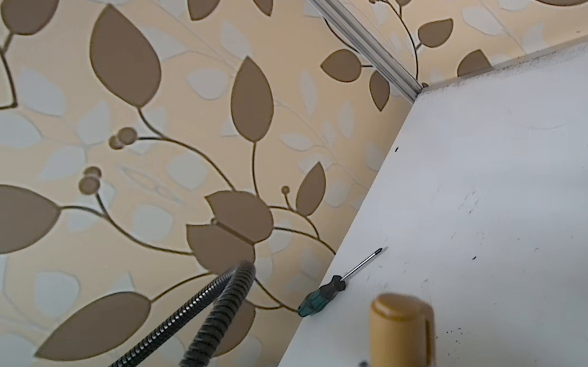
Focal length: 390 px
need distance the brown cap at (x=401, y=337) to the surface at (x=67, y=3)
In metres, please. Answer: 0.786 meters.
What's the camera's distance to the surface at (x=244, y=316) (metres)? Answer: 0.798 meters.
What's the distance from my viewpoint to the surface at (x=67, y=3) (metres)? Answer: 0.713 meters.
Which object has the greater depth, the surface at (x=381, y=7) or the brown cap at (x=401, y=337)? Answer: The surface at (x=381, y=7).
